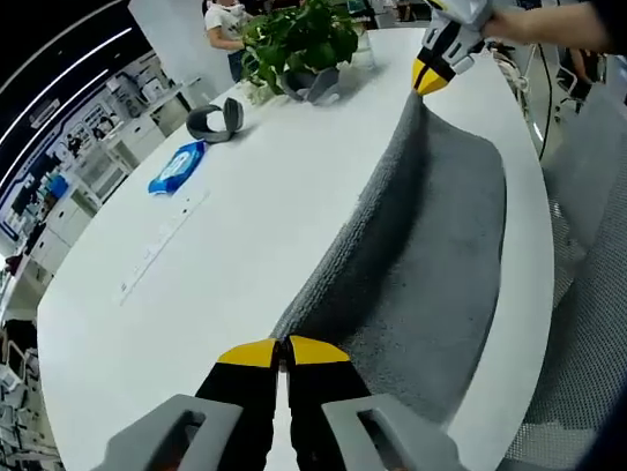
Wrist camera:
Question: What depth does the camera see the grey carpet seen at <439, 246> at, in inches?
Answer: 8.8 in

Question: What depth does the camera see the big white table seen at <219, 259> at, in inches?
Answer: 12.8 in

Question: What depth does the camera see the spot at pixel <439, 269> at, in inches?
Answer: 8.3 in

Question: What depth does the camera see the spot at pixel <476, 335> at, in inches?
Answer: 6.8 in

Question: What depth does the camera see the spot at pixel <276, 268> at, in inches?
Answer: 11.4 in

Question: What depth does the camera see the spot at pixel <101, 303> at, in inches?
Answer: 13.7 in

